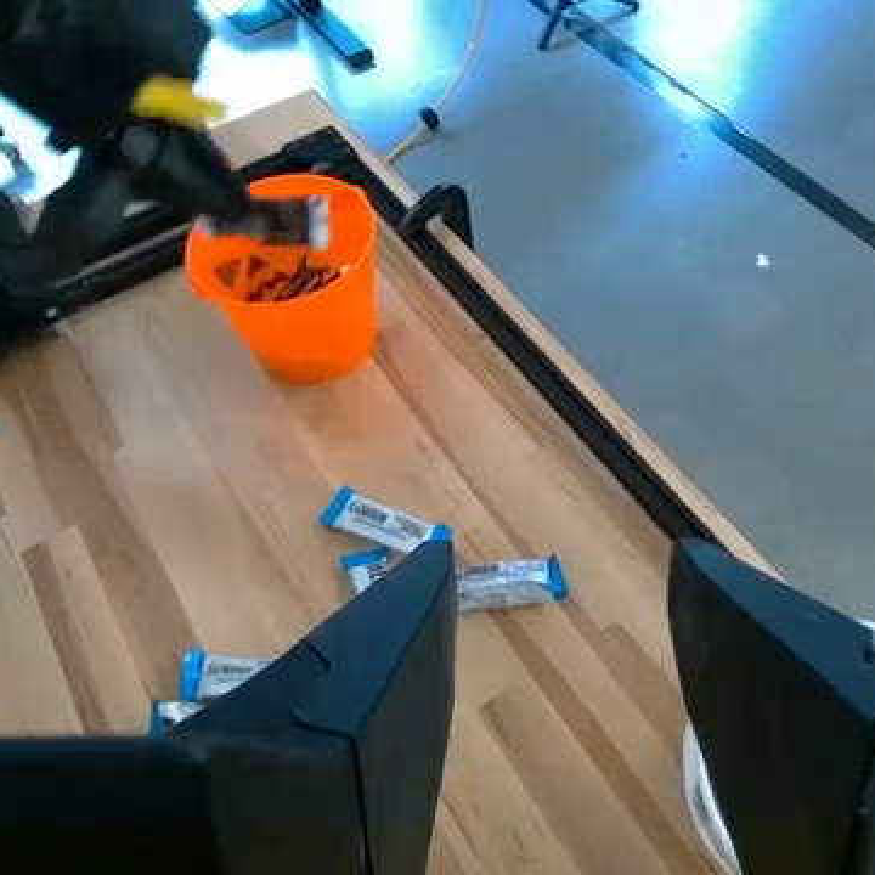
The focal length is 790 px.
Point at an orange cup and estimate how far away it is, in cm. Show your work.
Position in the image: (307, 336)
Edge pixels: (188, 279), (373, 279)
Size in pixels = 373 - 188 = 185 px
True size ≈ 14.1 cm
Distance = focal length · true size / size in pixels = 790 · 14.1 / 185 = 60.2 cm
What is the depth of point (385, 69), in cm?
247.1
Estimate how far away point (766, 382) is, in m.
1.730
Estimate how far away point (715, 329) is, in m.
1.821
